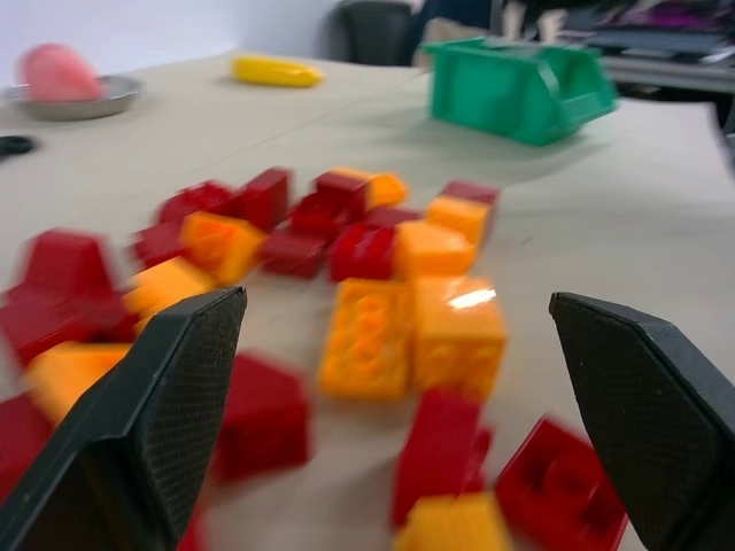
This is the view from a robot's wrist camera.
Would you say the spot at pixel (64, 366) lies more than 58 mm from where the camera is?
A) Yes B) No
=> A
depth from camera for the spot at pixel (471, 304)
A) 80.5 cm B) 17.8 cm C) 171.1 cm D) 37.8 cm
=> B
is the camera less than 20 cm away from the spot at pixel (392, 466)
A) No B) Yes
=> B
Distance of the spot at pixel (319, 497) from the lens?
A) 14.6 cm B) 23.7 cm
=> A
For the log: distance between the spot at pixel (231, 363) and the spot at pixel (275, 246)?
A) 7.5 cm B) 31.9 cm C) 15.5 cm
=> C
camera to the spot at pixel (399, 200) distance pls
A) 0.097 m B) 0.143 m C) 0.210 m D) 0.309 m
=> D
